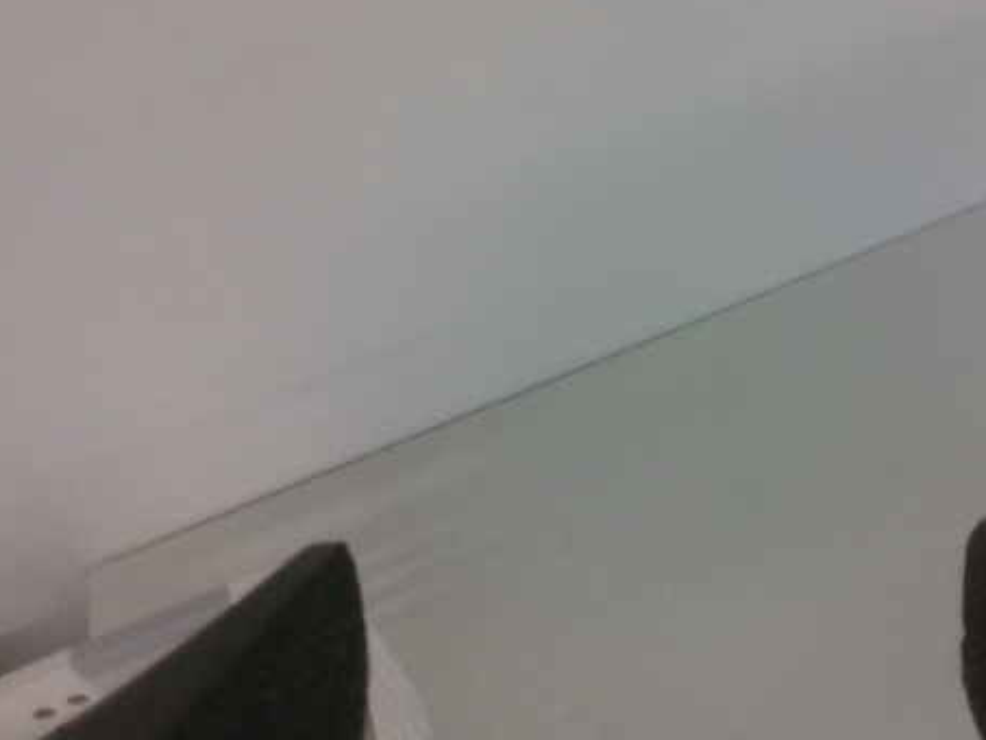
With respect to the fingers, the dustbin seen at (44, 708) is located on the left.
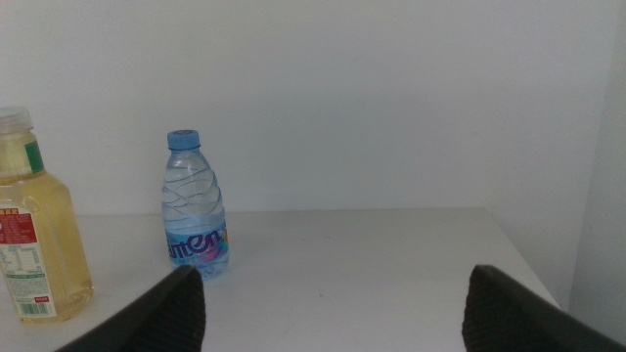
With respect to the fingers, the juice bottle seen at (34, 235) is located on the left.
